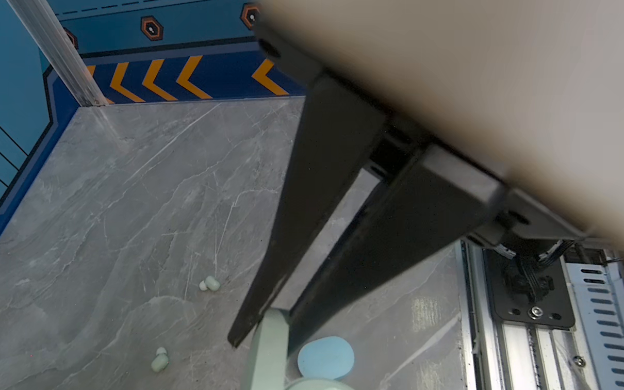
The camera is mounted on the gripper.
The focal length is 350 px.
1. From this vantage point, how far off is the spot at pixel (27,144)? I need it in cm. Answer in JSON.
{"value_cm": 59.2}
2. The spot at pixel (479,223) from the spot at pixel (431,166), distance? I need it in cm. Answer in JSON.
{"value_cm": 1.6}
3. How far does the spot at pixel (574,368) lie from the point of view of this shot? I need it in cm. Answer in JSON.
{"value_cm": 37.4}
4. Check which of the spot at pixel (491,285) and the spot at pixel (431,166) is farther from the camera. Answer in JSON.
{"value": "spot at pixel (491,285)"}
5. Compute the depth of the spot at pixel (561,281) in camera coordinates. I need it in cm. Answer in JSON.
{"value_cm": 42.2}
